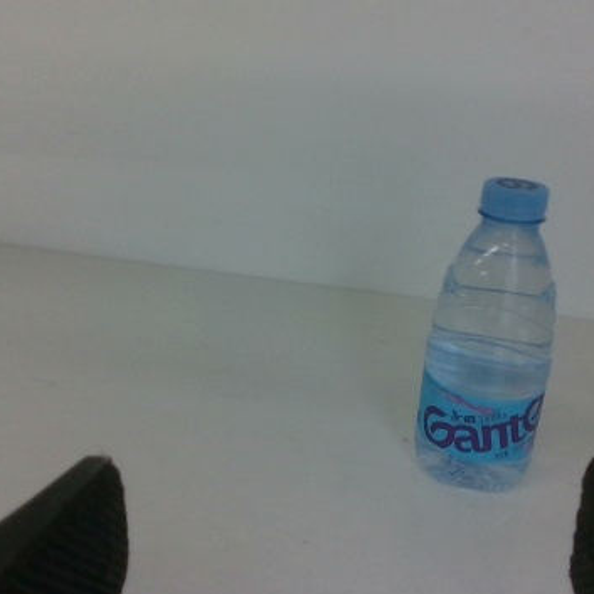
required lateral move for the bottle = right
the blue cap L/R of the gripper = right
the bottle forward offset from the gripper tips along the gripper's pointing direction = 24.7 cm
